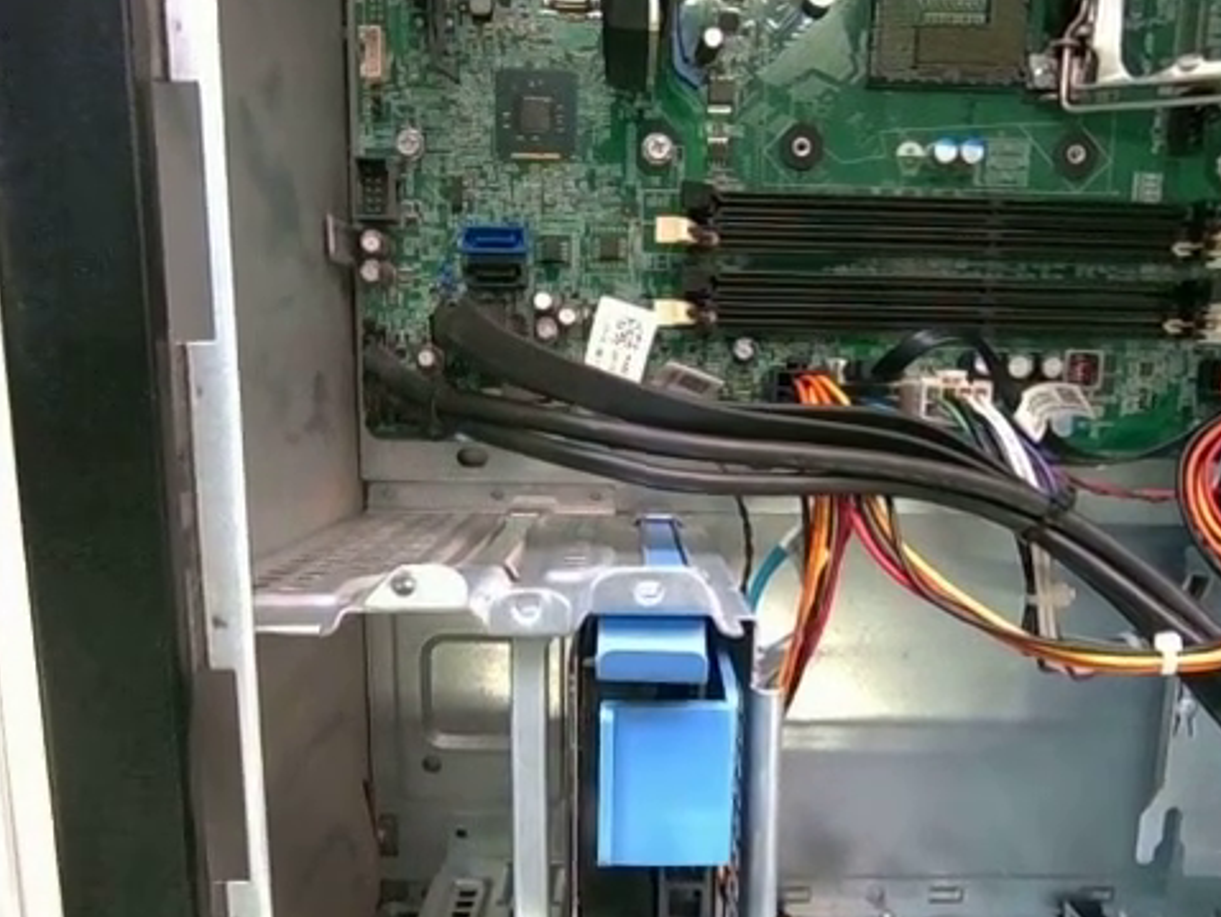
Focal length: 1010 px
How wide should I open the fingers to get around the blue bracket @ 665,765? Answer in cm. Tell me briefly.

The real width of the blue bracket @ 665,765 is roughly 2.1 cm.

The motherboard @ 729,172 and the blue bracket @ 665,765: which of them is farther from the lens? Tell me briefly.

Comparing the blue bracket @ 665,765 and the motherboard @ 729,172, the more distant object is the motherboard.

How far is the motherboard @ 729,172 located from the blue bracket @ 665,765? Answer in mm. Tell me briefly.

Measured point to point, the motherboard @ 729,172 and the blue bracket @ 665,765 are 182 mm apart.

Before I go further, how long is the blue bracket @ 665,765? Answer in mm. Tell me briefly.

The real-world length of the blue bracket @ 665,765 comes to approximately 40 mm.

